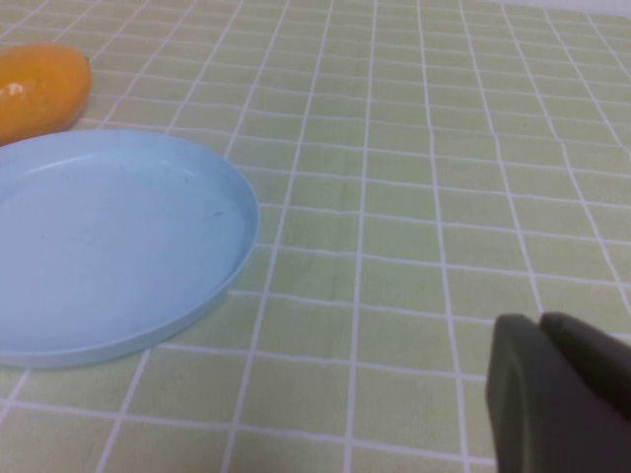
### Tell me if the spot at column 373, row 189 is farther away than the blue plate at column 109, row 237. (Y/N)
Y

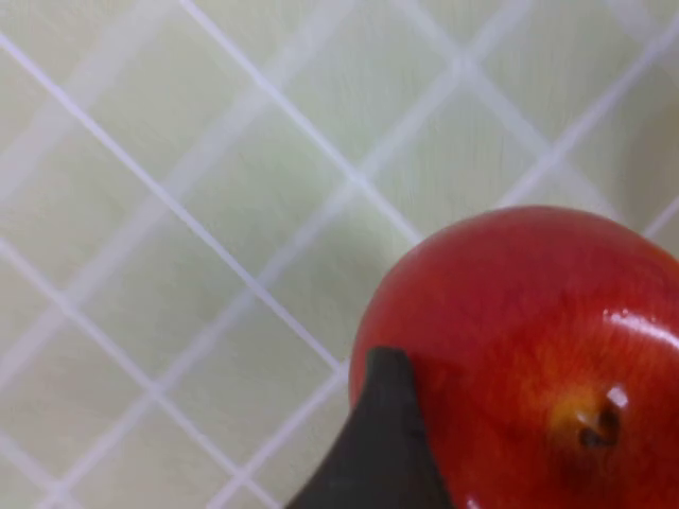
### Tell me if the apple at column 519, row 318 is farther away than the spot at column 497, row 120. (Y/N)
N

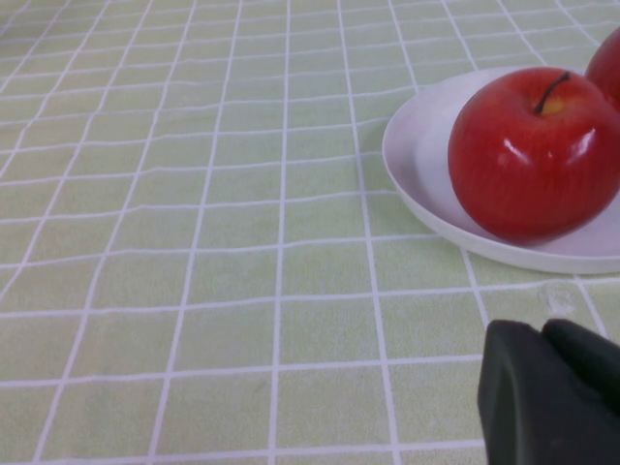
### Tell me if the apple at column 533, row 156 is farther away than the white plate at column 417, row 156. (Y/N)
N

